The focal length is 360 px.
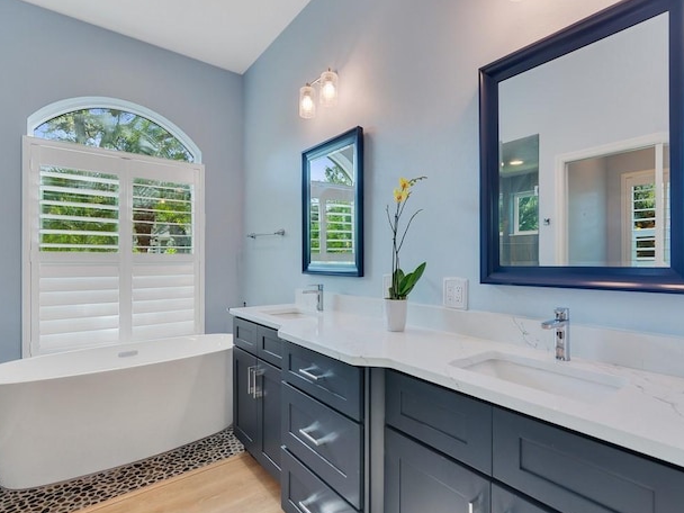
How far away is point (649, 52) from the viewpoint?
100cm

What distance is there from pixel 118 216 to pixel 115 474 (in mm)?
1794

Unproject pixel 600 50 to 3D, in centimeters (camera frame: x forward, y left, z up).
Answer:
(110, -79, 63)

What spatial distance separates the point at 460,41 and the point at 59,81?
2.78m

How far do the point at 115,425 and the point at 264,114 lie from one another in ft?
8.08

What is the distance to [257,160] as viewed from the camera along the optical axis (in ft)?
10.4

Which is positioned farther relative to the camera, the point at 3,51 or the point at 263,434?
the point at 3,51

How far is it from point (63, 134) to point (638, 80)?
11.2 feet

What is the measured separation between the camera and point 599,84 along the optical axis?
110 centimetres

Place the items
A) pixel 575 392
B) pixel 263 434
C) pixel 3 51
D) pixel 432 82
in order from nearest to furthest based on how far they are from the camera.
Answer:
pixel 575 392 → pixel 432 82 → pixel 263 434 → pixel 3 51

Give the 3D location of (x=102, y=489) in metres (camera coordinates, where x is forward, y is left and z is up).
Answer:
(1.87, 1.24, -1.21)

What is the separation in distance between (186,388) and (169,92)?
94.4 inches

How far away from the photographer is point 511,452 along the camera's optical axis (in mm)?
802

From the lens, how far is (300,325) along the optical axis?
1672mm

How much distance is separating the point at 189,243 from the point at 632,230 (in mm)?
3053

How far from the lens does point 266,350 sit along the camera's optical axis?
74.5 inches

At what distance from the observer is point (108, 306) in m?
2.75

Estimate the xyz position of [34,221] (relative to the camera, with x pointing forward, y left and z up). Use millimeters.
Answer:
(2502, 2119, 244)

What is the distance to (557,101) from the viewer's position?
1211mm

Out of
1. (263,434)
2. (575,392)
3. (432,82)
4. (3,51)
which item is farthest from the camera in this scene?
(3,51)

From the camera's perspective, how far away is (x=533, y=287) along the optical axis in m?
1.25

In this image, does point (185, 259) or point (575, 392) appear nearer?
point (575, 392)

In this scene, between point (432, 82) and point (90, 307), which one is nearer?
point (432, 82)
